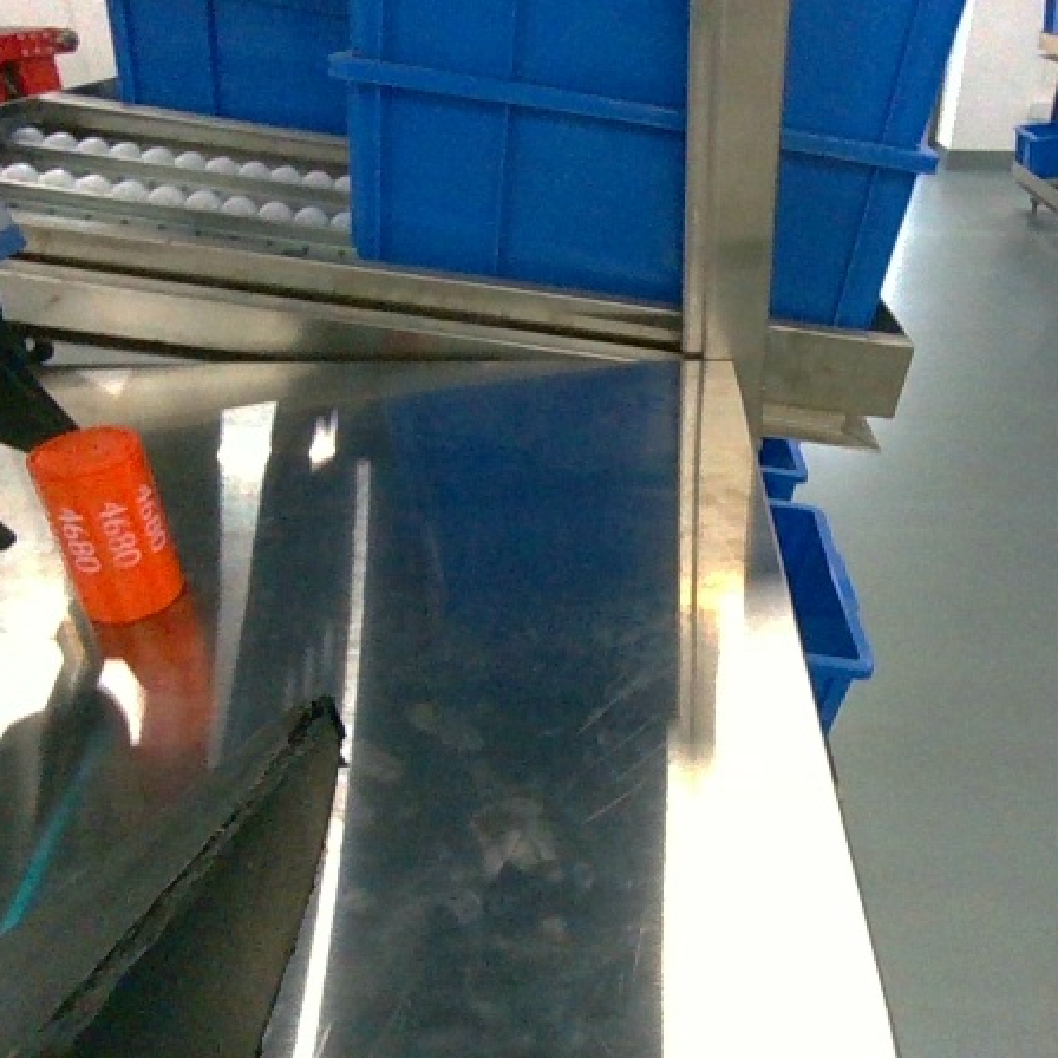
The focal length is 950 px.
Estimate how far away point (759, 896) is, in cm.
31.7
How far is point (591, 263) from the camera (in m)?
0.797
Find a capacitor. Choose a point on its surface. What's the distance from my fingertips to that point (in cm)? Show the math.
Where the fingertips would meet: at (713, 725), depth ≈ 10.1 cm
Capacitor: at (107, 527), depth ≈ 42.0 cm
Ahead = object depth - fingertip depth = 42.0 - 10.1 = 31.9 cm
Right of the fingertips ≈ -24.1 cm
Down from the fingertips ≈ -1.5 cm
Straight-line distance = √(ahead² + right² + down²) = √(31.9² + (-24.1)² + (-1.5)²) = 40.0 cm
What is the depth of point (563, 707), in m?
0.400
